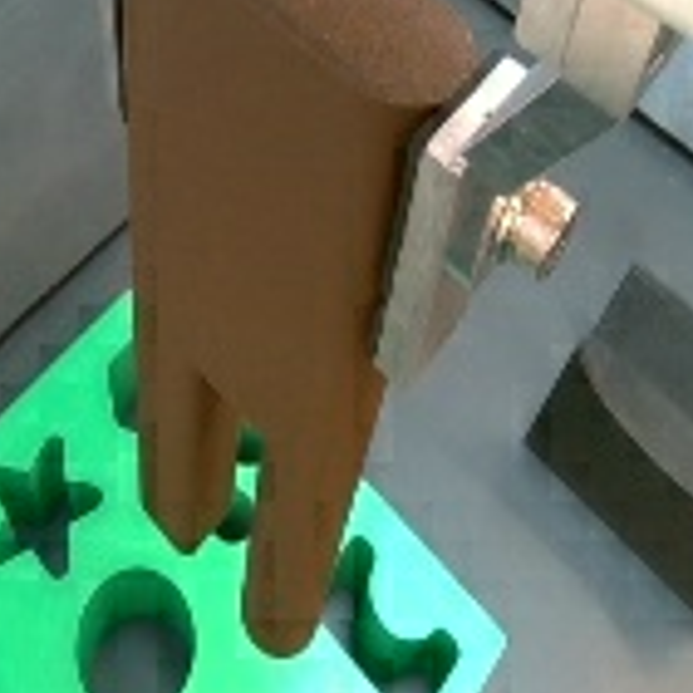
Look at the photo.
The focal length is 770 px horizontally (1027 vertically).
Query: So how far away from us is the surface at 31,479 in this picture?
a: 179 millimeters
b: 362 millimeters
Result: b
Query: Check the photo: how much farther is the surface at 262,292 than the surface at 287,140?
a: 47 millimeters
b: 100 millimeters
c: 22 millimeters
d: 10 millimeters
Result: c
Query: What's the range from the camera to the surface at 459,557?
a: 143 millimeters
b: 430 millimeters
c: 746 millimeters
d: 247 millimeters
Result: b
